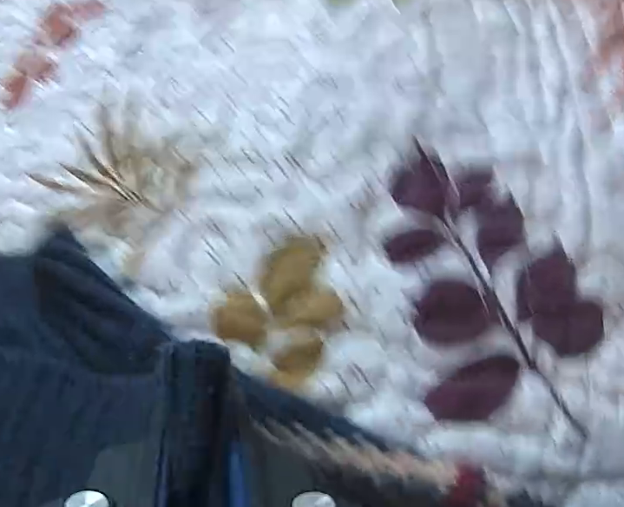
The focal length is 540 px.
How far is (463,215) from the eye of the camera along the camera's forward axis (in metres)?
0.165

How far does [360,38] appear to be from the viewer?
209 millimetres

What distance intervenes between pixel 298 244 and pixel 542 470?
10.4 cm

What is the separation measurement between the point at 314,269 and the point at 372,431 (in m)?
0.054

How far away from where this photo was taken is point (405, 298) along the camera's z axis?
15.8 cm

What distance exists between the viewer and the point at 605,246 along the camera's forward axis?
14.9 centimetres

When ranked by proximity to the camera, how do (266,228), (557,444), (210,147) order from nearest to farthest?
(557,444), (266,228), (210,147)

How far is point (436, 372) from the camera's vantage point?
0.481ft

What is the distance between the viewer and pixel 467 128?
0.178m

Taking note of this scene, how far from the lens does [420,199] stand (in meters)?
0.171

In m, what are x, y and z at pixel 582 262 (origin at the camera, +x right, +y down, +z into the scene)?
(0.084, 0.002, 0.149)

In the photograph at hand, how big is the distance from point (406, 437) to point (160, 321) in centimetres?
9.0

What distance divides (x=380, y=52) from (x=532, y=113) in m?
0.065

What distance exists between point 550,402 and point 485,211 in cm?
6.2

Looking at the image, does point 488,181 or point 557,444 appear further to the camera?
point 488,181

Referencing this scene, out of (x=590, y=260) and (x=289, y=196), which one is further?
(x=289, y=196)

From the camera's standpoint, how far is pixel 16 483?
0.429ft

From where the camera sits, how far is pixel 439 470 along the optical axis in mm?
134

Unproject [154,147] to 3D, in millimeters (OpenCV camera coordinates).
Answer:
(-64, -45, 213)

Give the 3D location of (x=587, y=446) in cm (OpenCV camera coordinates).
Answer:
(7.9, 5.1, 12.7)

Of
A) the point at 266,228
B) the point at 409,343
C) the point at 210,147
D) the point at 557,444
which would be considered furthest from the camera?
the point at 210,147

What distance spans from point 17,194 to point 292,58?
0.140m
